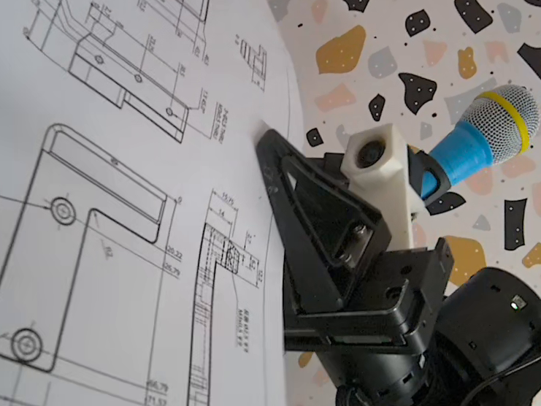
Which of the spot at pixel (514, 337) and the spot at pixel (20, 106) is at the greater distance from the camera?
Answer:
the spot at pixel (514, 337)
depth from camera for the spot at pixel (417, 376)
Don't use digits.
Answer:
twenty-five centimetres
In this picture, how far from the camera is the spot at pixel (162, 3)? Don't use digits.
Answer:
twenty centimetres
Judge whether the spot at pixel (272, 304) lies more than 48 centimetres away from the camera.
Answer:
no
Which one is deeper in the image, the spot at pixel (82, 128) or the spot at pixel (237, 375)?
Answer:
the spot at pixel (237, 375)
